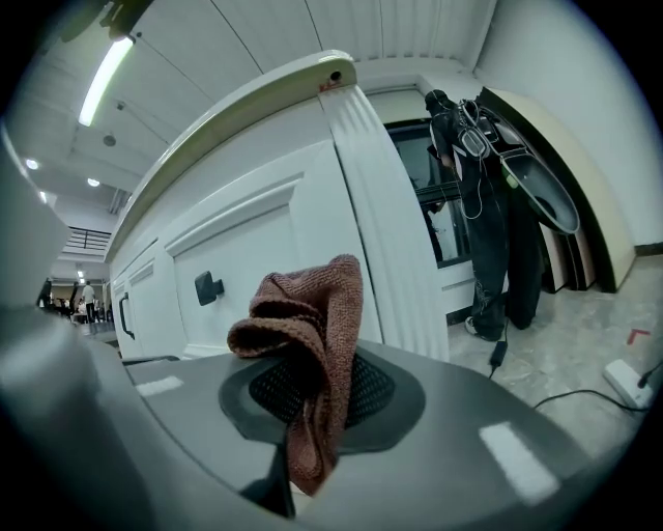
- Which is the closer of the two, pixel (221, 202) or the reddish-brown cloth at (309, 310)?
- The reddish-brown cloth at (309, 310).
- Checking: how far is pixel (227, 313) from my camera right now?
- It's roughly 143 millimetres from the lens.
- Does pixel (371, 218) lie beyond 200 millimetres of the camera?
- no
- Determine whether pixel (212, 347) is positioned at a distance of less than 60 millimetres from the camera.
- no
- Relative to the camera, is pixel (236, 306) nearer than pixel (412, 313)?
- no
